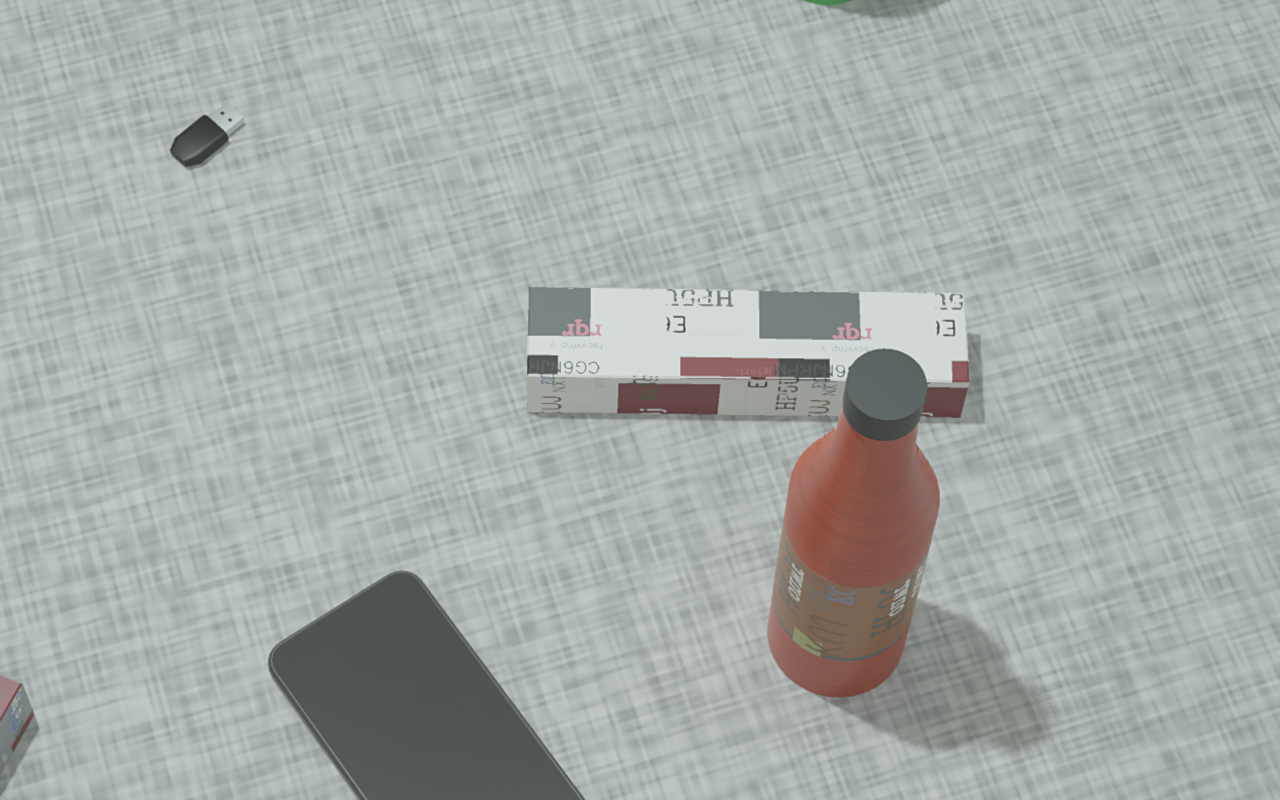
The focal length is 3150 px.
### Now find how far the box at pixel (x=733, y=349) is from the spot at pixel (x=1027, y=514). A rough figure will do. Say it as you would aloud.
Fifteen centimetres

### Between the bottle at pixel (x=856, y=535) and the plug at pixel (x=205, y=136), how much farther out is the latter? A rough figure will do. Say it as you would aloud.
Twenty-five centimetres

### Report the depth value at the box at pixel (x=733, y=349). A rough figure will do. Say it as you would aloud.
One hundred thirty-nine centimetres

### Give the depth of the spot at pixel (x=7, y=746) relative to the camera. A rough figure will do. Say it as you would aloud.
One hundred thirty-two centimetres

